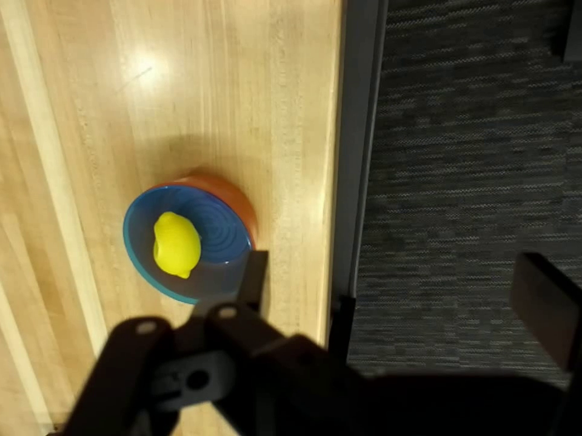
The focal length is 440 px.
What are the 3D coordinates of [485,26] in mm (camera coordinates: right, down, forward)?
(526, -518, 1177)

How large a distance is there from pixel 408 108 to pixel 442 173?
23.7 cm

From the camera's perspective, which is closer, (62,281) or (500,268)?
(62,281)

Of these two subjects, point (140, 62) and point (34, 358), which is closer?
point (140, 62)

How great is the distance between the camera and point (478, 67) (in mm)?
1230

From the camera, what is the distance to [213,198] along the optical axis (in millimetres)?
354

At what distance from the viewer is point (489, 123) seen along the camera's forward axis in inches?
50.92

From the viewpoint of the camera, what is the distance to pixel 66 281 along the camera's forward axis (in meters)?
0.52

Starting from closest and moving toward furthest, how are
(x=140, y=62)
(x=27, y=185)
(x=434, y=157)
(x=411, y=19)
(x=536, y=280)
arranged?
1. (x=536, y=280)
2. (x=140, y=62)
3. (x=27, y=185)
4. (x=411, y=19)
5. (x=434, y=157)

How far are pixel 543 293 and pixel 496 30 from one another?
49.59 inches

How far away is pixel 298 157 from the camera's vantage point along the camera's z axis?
378 millimetres

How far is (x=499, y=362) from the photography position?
1668 mm

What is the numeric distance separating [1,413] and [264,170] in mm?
609

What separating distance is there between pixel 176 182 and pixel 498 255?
1383mm

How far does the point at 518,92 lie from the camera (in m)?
1.23

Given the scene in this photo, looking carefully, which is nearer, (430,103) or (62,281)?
(62,281)

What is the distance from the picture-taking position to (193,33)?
355 mm

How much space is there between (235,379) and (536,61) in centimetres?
135.5

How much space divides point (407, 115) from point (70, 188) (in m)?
1.09

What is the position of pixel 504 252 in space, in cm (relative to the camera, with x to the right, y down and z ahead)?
(72.0, 11.6, 146.8)

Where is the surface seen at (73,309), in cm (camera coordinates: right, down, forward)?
(-26.0, 11.0, 54.3)

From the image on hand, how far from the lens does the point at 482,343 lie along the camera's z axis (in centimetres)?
165.5

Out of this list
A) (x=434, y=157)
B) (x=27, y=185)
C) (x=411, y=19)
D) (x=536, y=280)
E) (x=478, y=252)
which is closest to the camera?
(x=536, y=280)
